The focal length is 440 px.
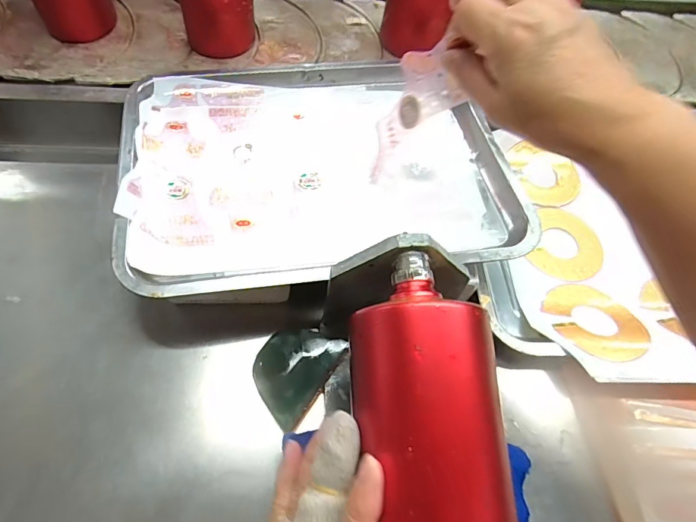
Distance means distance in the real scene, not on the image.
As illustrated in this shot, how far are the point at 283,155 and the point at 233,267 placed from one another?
0.13 meters

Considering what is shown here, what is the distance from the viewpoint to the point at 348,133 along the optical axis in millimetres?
429

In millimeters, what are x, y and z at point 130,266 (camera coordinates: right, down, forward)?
(-163, 4, 313)

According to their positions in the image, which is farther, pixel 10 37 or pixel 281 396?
pixel 10 37

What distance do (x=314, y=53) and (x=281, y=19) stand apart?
0.07 meters

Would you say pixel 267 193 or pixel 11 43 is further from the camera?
pixel 11 43

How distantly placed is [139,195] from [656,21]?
718mm

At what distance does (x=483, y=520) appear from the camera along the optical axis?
8.64 inches

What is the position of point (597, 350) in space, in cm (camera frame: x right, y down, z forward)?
(20.4, 7.3, 38.0)

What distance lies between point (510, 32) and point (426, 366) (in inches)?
7.48

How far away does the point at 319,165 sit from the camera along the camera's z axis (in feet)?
1.35

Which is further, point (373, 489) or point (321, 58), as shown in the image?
point (321, 58)

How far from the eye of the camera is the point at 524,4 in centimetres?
25.6

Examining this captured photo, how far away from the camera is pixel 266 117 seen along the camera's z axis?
17.14 inches

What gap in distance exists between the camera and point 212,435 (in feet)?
1.06

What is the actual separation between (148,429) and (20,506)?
95 mm

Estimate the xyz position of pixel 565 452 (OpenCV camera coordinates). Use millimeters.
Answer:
(166, 148, 353)

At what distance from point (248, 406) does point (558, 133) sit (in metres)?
0.28

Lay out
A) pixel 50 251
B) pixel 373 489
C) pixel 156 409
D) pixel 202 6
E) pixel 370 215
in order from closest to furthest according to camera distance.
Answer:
pixel 373 489 < pixel 156 409 < pixel 370 215 < pixel 202 6 < pixel 50 251

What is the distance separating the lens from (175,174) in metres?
0.38

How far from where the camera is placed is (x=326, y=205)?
38.7 cm

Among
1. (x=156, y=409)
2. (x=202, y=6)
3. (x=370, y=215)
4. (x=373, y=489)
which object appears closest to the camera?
(x=373, y=489)

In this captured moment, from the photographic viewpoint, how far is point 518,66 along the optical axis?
0.25m
